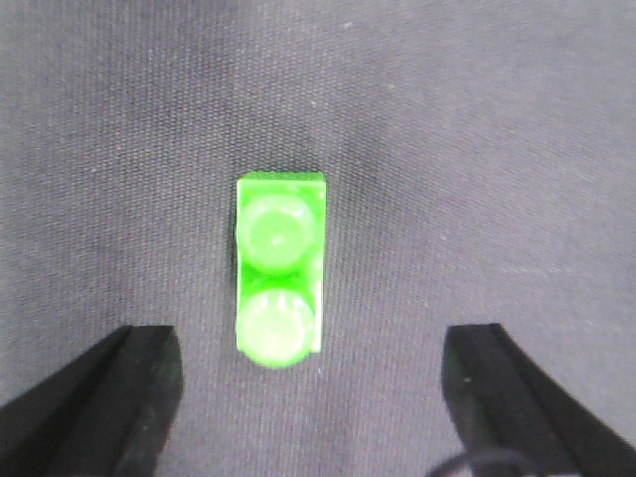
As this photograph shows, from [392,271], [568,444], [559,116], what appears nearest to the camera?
[568,444]

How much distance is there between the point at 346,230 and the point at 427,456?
4.31 inches

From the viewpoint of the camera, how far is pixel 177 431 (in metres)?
0.220

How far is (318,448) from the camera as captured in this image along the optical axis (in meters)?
0.222

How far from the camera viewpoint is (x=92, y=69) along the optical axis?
0.196 m

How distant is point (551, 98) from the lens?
0.182m

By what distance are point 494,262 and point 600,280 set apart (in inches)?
1.58

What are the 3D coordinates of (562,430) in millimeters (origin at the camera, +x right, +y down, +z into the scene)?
(38, 32, 73)

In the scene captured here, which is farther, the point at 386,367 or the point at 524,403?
the point at 386,367

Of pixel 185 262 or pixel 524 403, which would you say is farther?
pixel 185 262

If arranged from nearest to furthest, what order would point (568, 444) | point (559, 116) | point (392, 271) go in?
point (568, 444) → point (559, 116) → point (392, 271)

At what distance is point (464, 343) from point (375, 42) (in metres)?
0.130

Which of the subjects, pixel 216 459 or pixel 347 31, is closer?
pixel 347 31

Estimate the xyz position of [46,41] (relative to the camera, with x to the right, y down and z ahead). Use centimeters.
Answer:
(-10.1, -6.8, 19.3)

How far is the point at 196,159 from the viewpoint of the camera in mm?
202

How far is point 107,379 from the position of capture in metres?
0.089

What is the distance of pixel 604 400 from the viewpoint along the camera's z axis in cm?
20.2

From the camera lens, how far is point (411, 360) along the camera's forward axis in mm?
211

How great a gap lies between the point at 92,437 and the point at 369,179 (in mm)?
147

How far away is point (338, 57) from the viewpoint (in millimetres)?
192

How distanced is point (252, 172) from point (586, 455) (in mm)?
152

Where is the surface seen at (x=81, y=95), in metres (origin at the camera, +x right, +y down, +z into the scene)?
(-0.090, -0.048, 0.198)

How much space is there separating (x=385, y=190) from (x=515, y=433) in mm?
133
